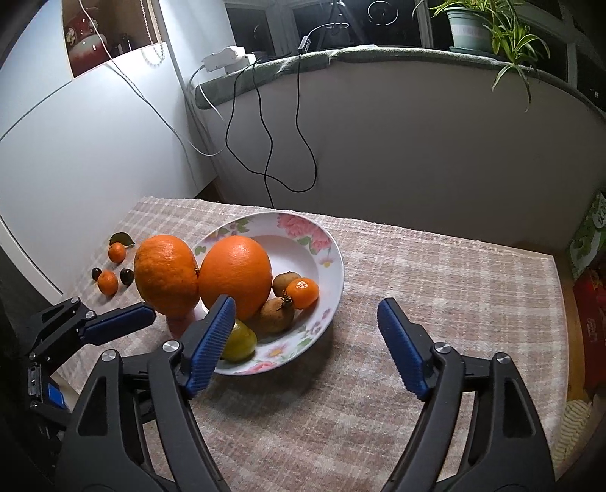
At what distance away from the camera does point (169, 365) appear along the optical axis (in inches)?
2.40

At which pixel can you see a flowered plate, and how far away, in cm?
[333,261], 19.9 cm

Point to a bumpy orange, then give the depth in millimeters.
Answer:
(166, 276), 151 millimeters

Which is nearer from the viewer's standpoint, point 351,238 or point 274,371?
point 274,371

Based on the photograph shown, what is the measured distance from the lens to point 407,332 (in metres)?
0.083

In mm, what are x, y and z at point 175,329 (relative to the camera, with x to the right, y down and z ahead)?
(-115, 82, 176)

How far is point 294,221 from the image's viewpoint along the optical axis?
0.246m

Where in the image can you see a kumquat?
[301, 291]

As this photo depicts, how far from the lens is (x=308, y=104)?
451mm

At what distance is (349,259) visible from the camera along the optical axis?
0.236 metres

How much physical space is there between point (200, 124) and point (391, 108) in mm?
547

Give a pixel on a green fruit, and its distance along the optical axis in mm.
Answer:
[238, 342], 149 mm

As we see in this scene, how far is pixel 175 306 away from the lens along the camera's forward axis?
0.160 meters

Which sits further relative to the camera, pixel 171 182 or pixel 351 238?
pixel 171 182

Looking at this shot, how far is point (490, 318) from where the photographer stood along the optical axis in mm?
150

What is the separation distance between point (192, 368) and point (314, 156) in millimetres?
550

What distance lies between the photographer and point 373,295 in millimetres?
201

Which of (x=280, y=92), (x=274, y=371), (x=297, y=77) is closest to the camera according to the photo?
(x=274, y=371)

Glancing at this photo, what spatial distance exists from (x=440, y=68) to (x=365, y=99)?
0.172m

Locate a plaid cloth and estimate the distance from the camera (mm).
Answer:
[416,284], 198 mm

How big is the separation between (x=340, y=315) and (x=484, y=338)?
13.5 cm

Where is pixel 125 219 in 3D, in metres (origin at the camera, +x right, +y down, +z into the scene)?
(-0.419, -0.045, 0.433)
